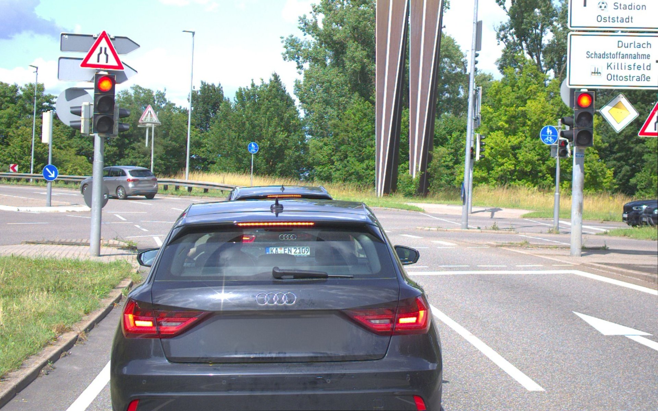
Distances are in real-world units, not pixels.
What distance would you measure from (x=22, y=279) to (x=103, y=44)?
7.54 metres

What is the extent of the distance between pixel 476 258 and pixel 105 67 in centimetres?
792

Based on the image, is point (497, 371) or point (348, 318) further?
point (497, 371)

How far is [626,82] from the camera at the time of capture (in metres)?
23.3

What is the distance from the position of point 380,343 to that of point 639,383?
4.05m

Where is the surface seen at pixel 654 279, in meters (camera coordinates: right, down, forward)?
(4.97, 1.18, 17.82)

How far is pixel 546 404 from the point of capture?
319 inches

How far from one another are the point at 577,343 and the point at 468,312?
224cm

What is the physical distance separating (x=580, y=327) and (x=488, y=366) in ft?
10.00

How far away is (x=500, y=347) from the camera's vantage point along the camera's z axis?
35.4 feet

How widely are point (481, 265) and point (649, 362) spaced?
10.4 meters

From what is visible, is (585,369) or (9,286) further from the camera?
(9,286)

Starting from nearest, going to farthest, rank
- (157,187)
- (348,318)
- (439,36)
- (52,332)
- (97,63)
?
1. (348,318)
2. (52,332)
3. (97,63)
4. (157,187)
5. (439,36)

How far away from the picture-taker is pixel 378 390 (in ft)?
18.5

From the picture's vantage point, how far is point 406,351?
19.0 feet

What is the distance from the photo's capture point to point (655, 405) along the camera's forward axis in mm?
8233

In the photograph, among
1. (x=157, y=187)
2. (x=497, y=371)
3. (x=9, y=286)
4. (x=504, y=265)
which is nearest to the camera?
(x=497, y=371)

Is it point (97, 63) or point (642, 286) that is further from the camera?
point (97, 63)

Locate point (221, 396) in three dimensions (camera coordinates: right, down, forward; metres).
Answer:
(-0.50, 0.92, 5.59)

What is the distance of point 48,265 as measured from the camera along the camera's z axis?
1837cm

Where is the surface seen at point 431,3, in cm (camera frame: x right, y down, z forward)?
(570, -1071, 6395)

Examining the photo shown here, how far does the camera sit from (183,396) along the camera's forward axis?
5.75m

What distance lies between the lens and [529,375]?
935 cm
